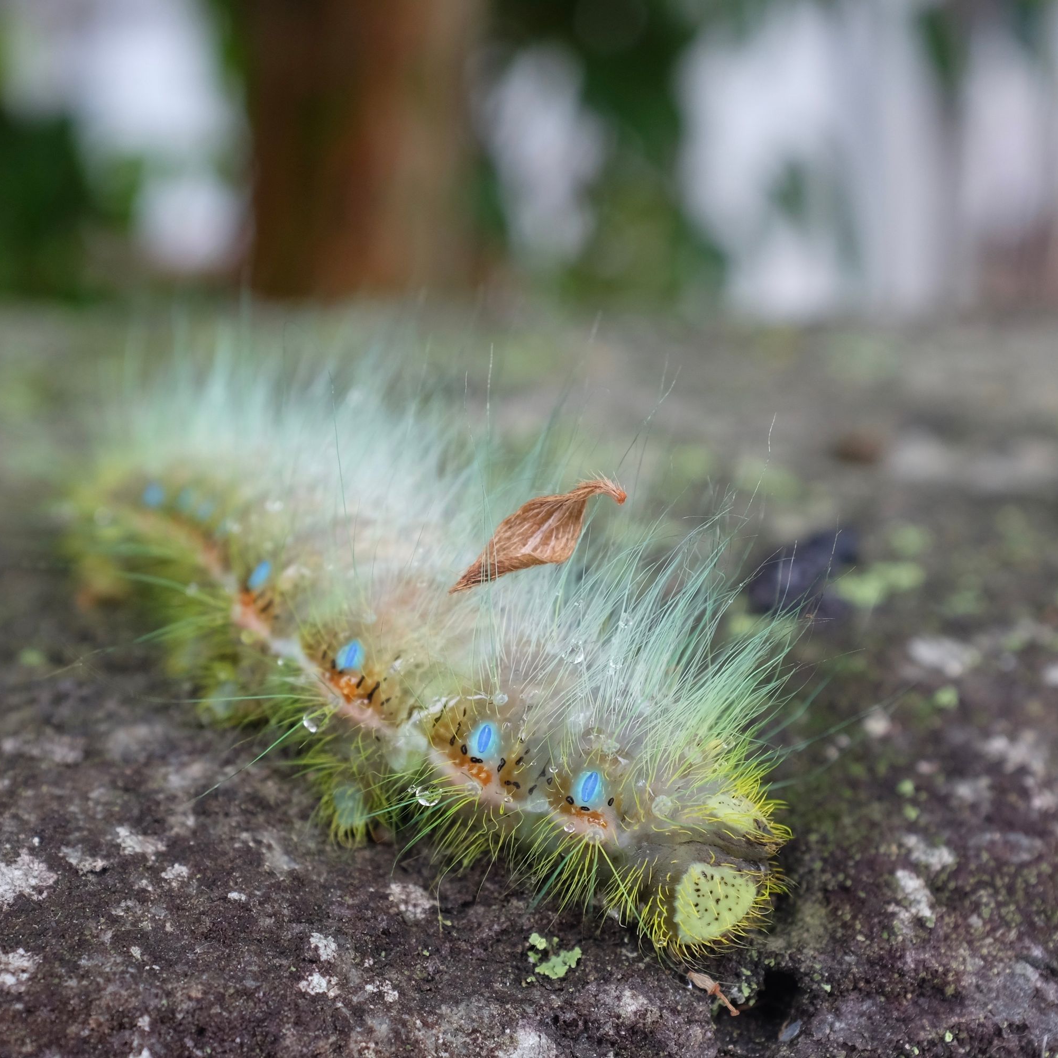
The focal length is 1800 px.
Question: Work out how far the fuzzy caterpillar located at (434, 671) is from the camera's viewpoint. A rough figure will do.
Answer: Around 5 inches.

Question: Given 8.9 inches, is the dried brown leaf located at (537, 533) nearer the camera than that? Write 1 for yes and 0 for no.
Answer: 1

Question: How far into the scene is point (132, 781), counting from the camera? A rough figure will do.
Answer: Around 6 inches.

